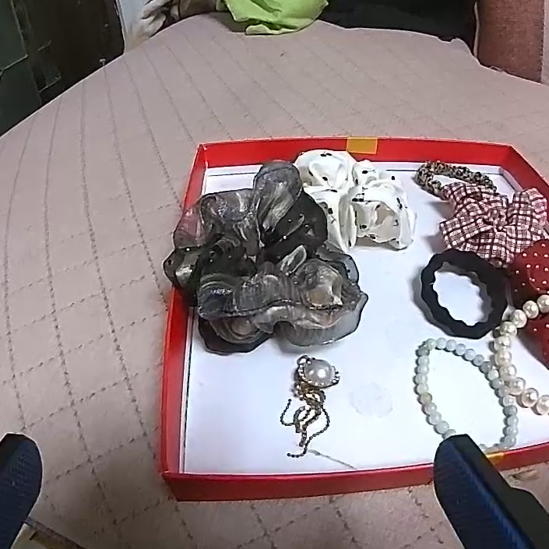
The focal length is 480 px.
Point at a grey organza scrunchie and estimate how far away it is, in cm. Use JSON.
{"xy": [263, 269], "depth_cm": 21.5}
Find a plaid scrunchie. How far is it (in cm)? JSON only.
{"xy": [497, 222], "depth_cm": 26.3}
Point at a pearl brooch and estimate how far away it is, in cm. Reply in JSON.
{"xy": [314, 378], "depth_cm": 21.7}
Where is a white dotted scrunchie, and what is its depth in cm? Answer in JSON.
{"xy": [360, 206], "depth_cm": 25.0}
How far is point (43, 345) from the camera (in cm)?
26.9
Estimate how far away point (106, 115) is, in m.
0.50
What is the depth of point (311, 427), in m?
0.21
